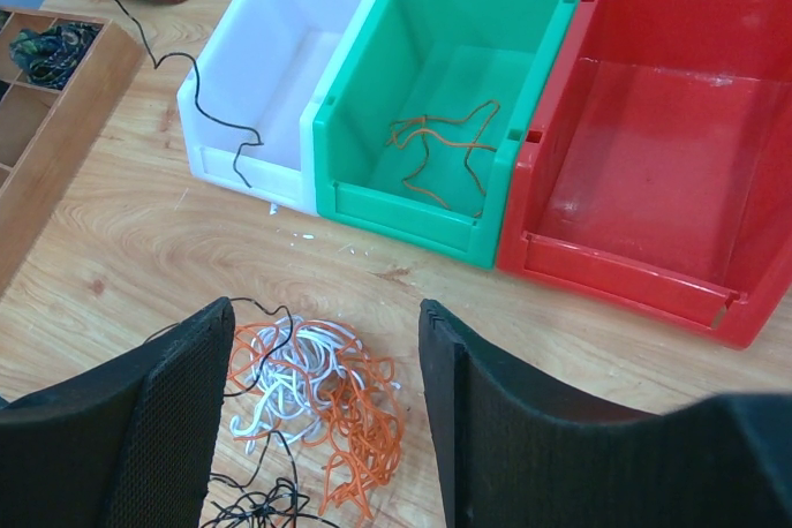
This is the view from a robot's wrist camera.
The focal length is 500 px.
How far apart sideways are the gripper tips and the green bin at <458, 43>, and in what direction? Right by 8.9cm.
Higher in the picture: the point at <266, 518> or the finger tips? The finger tips.
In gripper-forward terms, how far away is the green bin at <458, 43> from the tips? ~27.9cm.
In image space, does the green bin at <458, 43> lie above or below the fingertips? Above.
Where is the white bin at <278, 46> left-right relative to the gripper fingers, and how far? Left by 5.3cm.
